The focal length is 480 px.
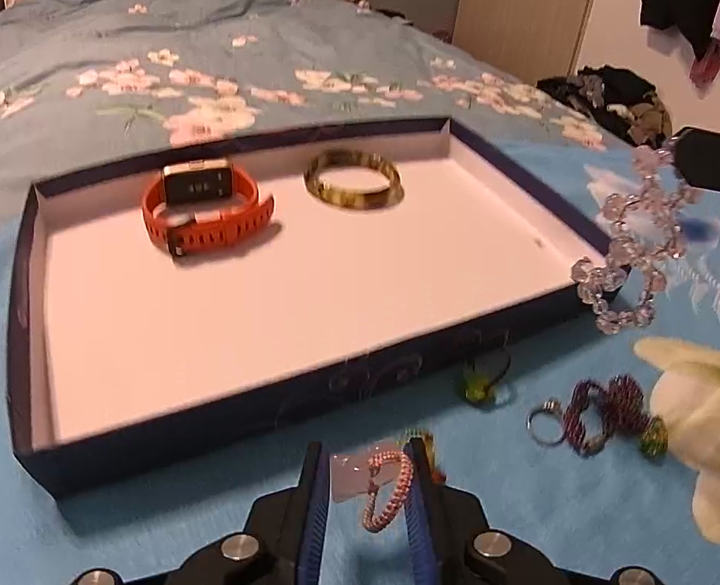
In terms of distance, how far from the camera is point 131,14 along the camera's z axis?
1.192 meters

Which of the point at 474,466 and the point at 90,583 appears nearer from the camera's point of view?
the point at 90,583

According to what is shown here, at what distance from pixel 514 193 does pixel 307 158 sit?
0.141 m

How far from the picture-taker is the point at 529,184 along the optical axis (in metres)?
0.296

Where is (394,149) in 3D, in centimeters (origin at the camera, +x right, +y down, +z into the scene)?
(2.5, -10.4, 33.8)

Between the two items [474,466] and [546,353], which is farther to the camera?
[546,353]

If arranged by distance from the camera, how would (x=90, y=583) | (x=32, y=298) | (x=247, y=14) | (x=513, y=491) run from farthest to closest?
(x=247, y=14) → (x=32, y=298) → (x=513, y=491) → (x=90, y=583)

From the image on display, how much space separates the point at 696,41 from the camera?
1096mm

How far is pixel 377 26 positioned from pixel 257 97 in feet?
2.573

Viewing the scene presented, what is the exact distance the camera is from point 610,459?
0.173m

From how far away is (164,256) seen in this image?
0.234 meters

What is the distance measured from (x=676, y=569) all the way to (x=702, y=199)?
16.63 inches

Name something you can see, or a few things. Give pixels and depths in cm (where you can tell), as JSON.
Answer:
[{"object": "pink braided bracelet", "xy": [387, 493]}, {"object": "greenish trinket", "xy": [480, 386], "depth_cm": 19.0}, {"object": "clear bead bracelet", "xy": [638, 245]}, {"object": "tray", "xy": [280, 392], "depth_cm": 15.4}]

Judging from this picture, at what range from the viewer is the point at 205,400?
139 millimetres

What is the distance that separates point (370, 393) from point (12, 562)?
15.0cm

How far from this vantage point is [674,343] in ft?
0.763

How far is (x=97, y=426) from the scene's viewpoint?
158mm

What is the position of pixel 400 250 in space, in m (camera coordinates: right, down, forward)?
(0.022, -0.023, 0.259)
